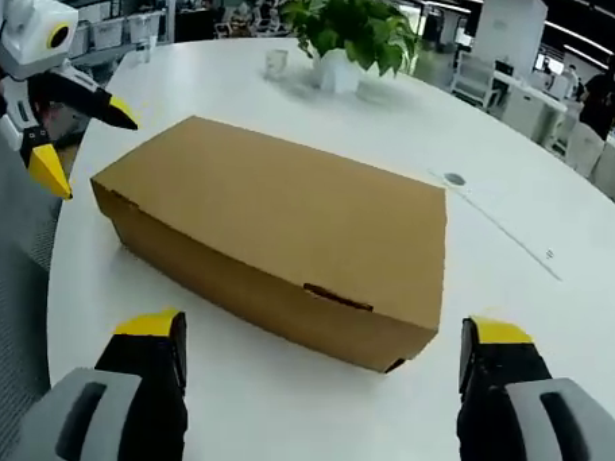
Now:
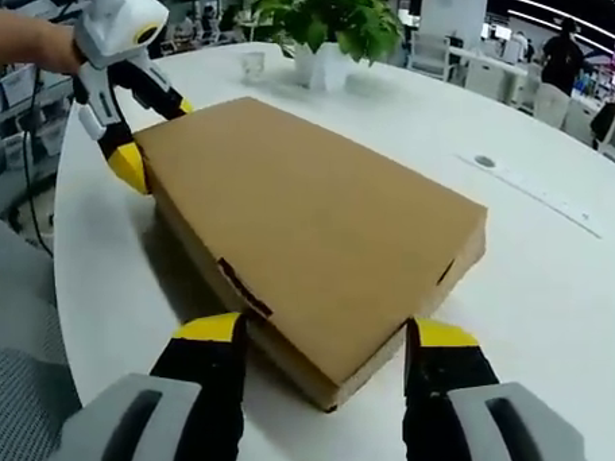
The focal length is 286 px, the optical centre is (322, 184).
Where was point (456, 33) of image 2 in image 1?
[508, 59]
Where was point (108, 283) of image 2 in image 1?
[99, 207]
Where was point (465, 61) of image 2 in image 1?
[511, 89]
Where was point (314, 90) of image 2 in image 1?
[325, 92]
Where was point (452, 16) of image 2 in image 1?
[506, 42]
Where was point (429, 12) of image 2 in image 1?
[484, 35]
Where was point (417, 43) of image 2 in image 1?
[464, 64]
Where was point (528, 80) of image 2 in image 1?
[566, 116]
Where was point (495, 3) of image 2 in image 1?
[550, 34]
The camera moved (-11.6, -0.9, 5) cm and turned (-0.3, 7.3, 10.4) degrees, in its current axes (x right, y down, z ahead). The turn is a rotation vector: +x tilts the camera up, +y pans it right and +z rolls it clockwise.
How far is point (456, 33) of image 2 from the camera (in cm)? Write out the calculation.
In image 1: (508, 59)
Lens distortion: too large to triangulate
Depth by eye ≈ 425.5 cm
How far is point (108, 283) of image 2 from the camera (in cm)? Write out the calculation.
In image 1: (99, 207)
Lens distortion: too large to triangulate
Depth by eye ≈ 19.5 cm
